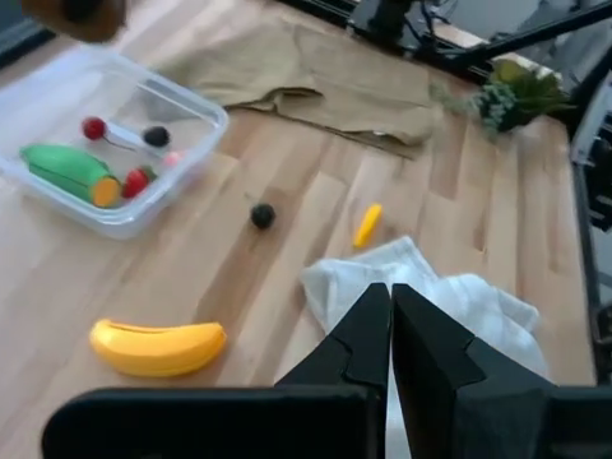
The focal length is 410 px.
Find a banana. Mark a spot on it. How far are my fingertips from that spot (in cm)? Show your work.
Where the fingertips would meet: pixel (396, 305), depth ≈ 11.0 cm
Banana: pixel (153, 352), depth ≈ 30.6 cm
Ahead = object depth − fingertip depth = 30.6 − 11.0 = 19.6 cm
Right of the fingertips ≈ -16.2 cm
Down from the fingertips ≈ 7.0 cm
Total distance = √(ahead² + right² + down²) = √(19.6² + (-16.2)² + 7.0²) = 26.4 cm
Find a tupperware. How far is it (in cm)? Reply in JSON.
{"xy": [91, 83], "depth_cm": 47.6}
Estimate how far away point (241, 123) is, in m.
0.51
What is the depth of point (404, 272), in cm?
41.6
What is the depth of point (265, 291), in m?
0.39
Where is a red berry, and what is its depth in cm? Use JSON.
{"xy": [93, 126], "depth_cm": 42.2}
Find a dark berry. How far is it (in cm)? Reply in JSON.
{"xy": [263, 214], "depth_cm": 41.8}
